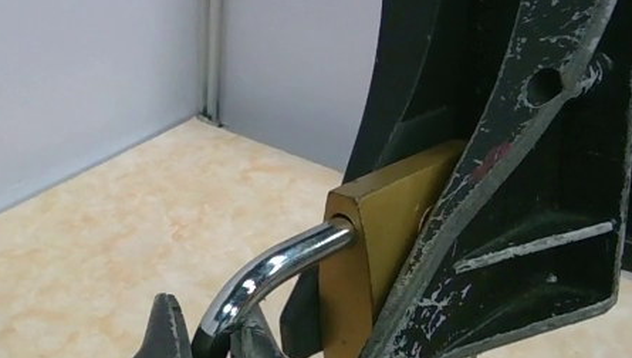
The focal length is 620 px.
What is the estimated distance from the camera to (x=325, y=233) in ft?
0.447

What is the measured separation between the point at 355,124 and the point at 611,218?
0.693 metres

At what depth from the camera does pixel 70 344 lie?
0.483m

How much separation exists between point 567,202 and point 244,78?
30.54 inches

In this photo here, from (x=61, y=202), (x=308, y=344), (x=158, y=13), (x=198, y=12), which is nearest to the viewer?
(x=308, y=344)

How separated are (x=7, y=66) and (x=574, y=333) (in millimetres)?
617

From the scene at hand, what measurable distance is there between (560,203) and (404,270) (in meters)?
0.054

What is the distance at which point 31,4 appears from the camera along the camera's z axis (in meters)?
0.626

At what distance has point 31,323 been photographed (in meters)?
0.496

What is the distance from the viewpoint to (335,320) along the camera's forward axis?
149 mm

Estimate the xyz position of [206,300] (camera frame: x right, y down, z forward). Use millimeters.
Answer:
(-102, 112, 555)

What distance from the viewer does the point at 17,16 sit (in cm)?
61.5

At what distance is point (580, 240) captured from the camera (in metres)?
0.167

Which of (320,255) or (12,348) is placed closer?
(320,255)

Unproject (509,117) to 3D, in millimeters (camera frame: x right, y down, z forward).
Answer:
(43, -14, 149)

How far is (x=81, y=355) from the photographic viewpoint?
0.473 m

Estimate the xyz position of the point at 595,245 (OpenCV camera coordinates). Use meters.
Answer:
(0.070, 0.017, 0.167)

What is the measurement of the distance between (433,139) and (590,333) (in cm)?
48.6

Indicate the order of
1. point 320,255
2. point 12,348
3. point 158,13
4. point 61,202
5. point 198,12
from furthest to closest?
point 198,12 > point 158,13 > point 61,202 > point 12,348 > point 320,255

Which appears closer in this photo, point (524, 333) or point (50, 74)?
point (524, 333)

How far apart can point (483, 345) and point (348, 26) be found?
68.1cm

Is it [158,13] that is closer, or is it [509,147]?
[509,147]

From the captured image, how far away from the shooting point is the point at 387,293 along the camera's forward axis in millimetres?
144
